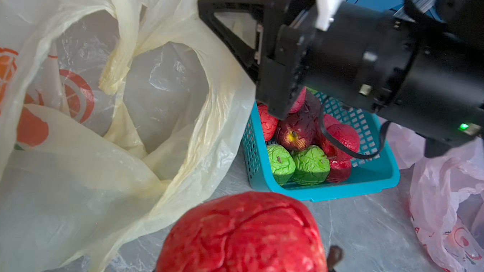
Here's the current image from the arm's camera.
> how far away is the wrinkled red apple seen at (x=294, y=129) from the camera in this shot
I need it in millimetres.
397 millimetres
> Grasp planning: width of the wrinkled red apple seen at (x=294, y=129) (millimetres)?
65 millimetres
